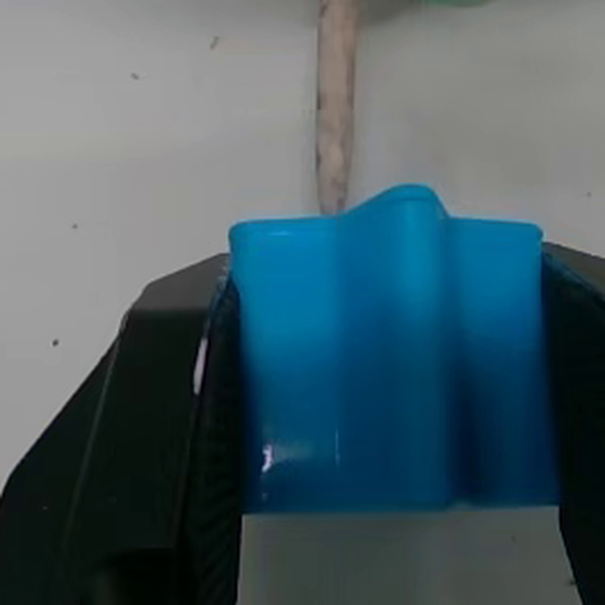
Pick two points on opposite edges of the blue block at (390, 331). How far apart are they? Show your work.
Real span ~ 3.0 cm
Endpoints: (381, 191), (402, 510)
Span in pixels = sqrt((402 - 381)**2 + (510 - 191)**2) = 320 px
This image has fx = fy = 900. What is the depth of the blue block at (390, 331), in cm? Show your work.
Depth = focal length * real span / span in pixels = 900 * 3.0 / 320 = 8.4 cm
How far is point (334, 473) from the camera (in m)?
0.081
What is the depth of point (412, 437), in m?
0.081
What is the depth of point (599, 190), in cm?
11.8
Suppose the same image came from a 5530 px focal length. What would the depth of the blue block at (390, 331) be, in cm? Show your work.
Depth = focal length * real span / span in pixels = 5530 * 3.0 / 320 = 51.8 cm
